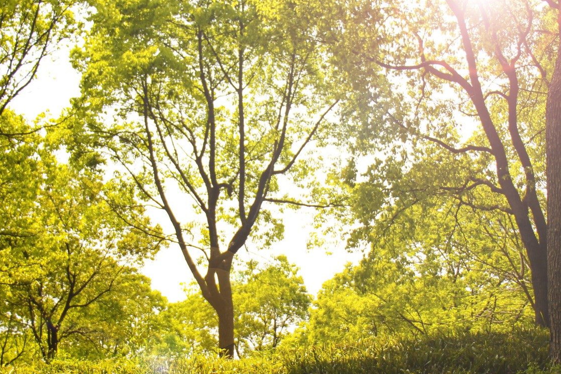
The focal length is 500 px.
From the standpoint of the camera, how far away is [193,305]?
4250 cm

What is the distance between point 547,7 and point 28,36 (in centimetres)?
1618

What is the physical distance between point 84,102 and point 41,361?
1099 centimetres

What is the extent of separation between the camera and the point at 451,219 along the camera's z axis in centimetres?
1656

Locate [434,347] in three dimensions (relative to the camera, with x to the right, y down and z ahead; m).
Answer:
(2.41, 2.52, 7.61)

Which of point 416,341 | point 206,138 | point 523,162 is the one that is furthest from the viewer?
point 206,138

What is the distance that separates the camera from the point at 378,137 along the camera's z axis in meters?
14.0

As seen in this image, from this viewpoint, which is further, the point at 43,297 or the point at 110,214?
the point at 43,297

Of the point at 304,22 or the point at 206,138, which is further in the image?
the point at 206,138

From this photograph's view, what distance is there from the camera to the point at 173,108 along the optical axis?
19.0 meters

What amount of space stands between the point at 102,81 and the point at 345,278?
1178 centimetres

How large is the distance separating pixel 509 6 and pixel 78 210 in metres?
21.6

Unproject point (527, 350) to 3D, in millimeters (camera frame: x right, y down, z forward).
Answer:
(3639, 2415, 7127)

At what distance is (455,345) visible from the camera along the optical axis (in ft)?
25.9

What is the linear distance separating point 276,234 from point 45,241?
339 inches

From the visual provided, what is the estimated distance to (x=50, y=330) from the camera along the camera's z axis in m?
27.4

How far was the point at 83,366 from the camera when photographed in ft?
25.8

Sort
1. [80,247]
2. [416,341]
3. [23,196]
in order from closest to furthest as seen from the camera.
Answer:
[416,341] < [23,196] < [80,247]

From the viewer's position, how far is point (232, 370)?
6.97m

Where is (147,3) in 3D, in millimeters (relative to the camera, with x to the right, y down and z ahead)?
(-4441, -6126, 17168)

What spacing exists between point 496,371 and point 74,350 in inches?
1057

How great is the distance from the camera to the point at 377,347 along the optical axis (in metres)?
7.82

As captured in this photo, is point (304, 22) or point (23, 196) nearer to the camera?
point (304, 22)
